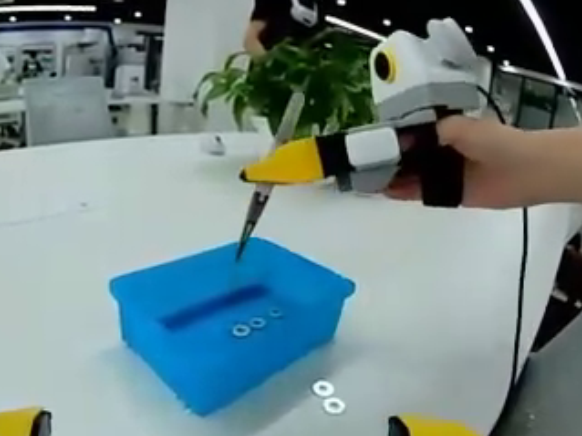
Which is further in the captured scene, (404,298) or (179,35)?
(179,35)

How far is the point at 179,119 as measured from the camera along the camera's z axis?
3.02 m

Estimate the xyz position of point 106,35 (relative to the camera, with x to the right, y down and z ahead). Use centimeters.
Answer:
(-235.5, -249.1, 430.4)

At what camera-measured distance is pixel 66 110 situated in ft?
4.83

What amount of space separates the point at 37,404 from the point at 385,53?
35.1 cm

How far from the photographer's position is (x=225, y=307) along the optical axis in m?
0.34

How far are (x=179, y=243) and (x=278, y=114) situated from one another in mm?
383

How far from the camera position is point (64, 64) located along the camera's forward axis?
4094 mm

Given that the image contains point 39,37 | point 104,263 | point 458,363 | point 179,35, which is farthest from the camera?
point 39,37

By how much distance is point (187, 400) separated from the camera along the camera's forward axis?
8.82 inches

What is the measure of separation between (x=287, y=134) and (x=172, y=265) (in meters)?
0.14

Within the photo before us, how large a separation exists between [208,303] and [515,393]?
0.30m

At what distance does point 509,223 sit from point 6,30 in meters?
5.42

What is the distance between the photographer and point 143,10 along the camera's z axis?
4.50 m

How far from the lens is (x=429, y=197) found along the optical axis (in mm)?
282

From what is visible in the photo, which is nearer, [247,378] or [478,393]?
[247,378]

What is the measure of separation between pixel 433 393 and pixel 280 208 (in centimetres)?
42.1

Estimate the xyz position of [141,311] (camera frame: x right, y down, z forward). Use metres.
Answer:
(-0.098, 0.062, 0.236)

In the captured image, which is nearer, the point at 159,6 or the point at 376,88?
the point at 376,88

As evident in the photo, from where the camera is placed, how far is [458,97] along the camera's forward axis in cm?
24.6

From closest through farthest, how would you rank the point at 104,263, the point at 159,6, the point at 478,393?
1. the point at 478,393
2. the point at 104,263
3. the point at 159,6

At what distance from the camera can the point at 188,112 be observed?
2.92 meters

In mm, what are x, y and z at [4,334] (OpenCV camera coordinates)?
(-233, 97, 243)
